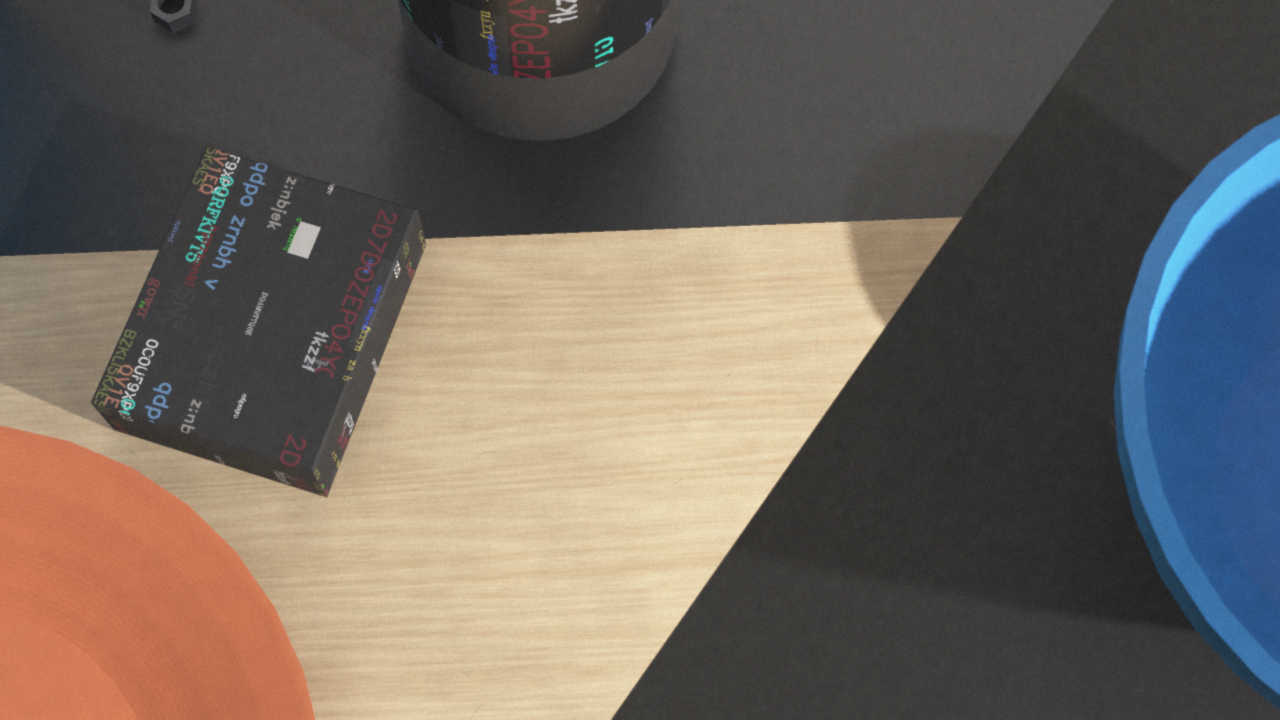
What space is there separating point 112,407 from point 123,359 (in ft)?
0.047

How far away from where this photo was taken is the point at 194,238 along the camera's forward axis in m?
0.511

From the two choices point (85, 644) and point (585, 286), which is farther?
point (585, 286)

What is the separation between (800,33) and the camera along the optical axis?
570 millimetres

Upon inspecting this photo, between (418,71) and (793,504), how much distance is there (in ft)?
1.115

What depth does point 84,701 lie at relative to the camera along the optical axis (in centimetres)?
48.8

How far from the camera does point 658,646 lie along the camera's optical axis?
0.501 m

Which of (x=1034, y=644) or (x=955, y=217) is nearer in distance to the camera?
(x=1034, y=644)

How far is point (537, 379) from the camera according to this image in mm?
527

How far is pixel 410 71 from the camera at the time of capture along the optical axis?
0.562m

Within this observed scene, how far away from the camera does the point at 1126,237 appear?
0.877 feet

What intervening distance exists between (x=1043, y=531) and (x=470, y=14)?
28.7cm

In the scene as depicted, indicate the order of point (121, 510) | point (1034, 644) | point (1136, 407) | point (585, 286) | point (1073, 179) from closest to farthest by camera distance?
point (1136, 407) → point (1034, 644) → point (1073, 179) → point (121, 510) → point (585, 286)

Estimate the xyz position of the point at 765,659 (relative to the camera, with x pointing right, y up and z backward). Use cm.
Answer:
(1.7, -4.2, -24.4)

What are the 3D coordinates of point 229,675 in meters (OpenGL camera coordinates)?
(-0.112, -0.086, -0.479)

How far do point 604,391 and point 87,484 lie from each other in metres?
0.150

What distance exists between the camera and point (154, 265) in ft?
1.666
